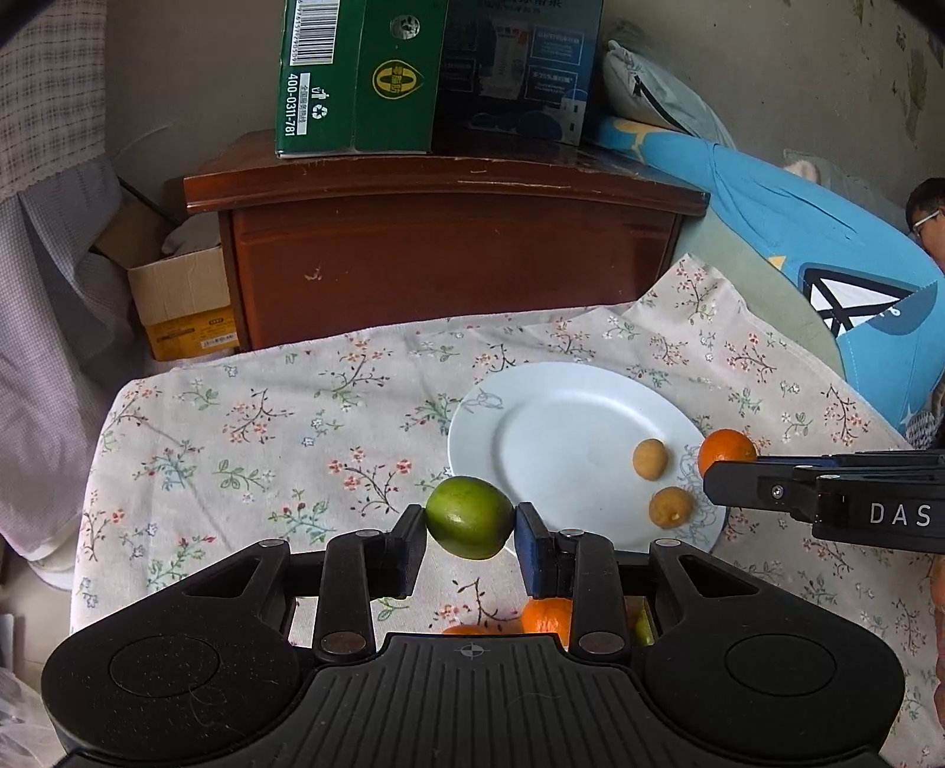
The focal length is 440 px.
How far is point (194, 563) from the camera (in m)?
0.21
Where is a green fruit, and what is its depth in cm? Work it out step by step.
Location: (471, 516)
Opposite edges: (431, 494), (506, 540)
Size in the image = √((506 - 431)² + (540 - 494)²) = 88 px
Physical size ≈ 2.9 cm
Distance from the camera = focal length × physical size / size in the image = 440 × 2.9 / 88 = 14.5 cm
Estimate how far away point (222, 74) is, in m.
0.45
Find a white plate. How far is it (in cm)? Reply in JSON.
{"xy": [553, 433], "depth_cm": 32.3}
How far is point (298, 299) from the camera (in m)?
0.34
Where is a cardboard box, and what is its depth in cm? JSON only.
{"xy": [359, 75], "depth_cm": 23.2}
